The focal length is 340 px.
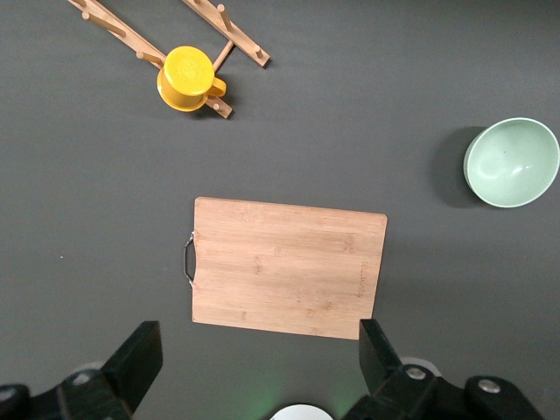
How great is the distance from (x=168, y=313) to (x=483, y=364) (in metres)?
0.605

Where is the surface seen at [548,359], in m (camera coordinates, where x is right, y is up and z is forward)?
(0.494, -0.271, 0.626)

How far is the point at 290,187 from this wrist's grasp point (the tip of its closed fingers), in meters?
0.434

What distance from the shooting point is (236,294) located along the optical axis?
2.028 ft

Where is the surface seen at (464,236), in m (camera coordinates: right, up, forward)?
(0.316, -0.040, 0.587)

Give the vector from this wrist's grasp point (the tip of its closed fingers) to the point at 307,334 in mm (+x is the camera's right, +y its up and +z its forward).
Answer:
(57, -163, 465)

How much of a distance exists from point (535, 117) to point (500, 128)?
73mm

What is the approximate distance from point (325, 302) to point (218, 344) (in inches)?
8.84

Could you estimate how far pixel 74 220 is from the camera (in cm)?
61.6

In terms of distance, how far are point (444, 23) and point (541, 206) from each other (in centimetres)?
34.2

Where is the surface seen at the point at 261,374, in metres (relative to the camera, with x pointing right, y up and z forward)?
(-0.042, -0.316, 0.662)

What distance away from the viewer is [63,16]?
54.4 cm

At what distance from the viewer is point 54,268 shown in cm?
63.8

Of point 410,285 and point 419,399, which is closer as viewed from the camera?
point 419,399

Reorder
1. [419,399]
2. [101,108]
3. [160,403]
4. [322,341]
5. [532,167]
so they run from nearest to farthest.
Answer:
1. [419,399]
2. [532,167]
3. [101,108]
4. [322,341]
5. [160,403]

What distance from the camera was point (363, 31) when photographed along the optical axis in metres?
0.527

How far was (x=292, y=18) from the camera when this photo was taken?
0.528m

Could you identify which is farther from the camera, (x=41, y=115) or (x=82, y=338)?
(x=82, y=338)

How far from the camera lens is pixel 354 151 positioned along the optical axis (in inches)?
22.30

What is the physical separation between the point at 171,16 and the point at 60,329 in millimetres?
617

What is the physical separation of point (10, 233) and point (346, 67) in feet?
2.206

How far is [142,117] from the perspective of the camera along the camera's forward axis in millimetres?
572

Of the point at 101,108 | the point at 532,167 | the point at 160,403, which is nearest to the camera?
the point at 532,167

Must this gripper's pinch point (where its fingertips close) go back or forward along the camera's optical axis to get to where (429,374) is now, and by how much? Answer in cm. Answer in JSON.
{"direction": "back", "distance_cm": 6.0}

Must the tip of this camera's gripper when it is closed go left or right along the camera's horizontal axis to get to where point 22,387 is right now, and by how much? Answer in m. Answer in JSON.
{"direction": "left", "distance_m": 0.068}

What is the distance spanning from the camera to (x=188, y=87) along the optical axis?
0.456 m

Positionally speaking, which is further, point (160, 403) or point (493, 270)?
point (160, 403)
